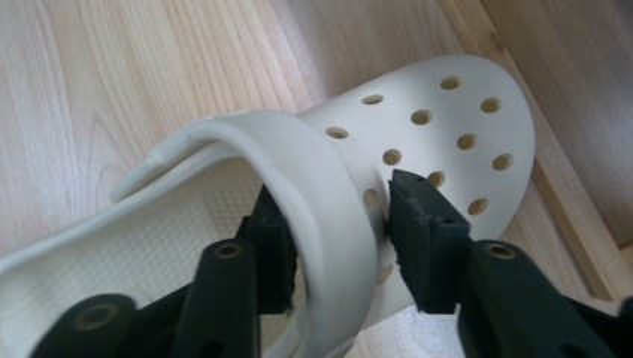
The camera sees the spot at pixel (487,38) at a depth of 20.9 cm.
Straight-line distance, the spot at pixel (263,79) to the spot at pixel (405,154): 11.1 cm.
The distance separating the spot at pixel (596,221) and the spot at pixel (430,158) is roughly 13.8 cm.
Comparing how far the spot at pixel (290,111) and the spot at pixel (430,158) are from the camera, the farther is the spot at pixel (290,111).
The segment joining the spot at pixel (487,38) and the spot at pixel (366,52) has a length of 8.0 cm.
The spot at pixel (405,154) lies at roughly 12.6 cm from the camera.
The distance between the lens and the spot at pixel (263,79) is 19.8 cm.
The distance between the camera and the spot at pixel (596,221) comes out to 18.9 cm.
